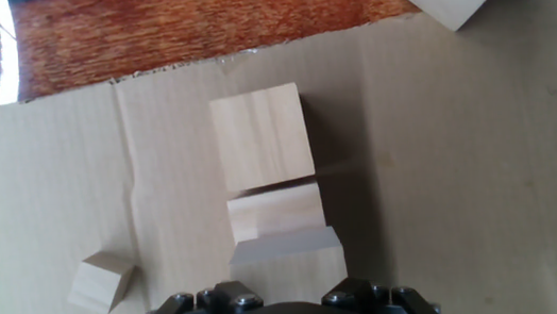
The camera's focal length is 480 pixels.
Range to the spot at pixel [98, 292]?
34.5 cm
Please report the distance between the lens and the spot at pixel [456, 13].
33.5 cm
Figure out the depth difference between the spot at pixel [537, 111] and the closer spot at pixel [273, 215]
5.1 cm
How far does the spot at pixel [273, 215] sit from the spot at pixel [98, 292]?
14.0 cm
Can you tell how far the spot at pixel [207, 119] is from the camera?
37.1 cm
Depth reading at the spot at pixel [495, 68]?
36.1 cm
